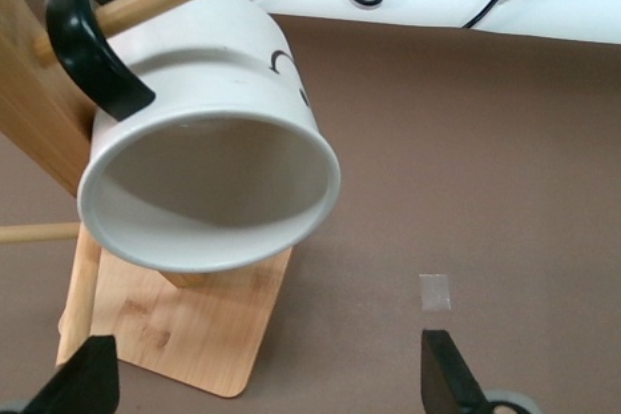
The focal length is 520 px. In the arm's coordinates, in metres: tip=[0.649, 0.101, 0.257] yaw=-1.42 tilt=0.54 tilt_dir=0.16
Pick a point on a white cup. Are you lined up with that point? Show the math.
White cup: pixel (216, 177)
Spot straight below the gripper: (297, 375)
Offset right in the picture ≈ -0.031 m
Offset up in the picture ≈ 0.080 m
Picture right, in the arm's axes = (cos(yaw), sin(yaw)) = (cos(-1.42), sin(-1.42)) = (0.150, -0.989)
Picture up, in the arm's axes = (-sin(yaw), cos(yaw)) = (0.989, 0.150)
Move = offset right × picture right + offset up × picture up = -0.031 × (0.150, -0.989) + 0.080 × (0.989, 0.150) = (0.074, 0.043) m
Target = tip + move = (0.649, 0.101) + (0.074, 0.043) = (0.723, 0.144) m
Length of the move = √(0.074² + 0.043²) = 0.086 m
Lined up (within 0.02 m)? 0.086 ≥ 0.02, so no
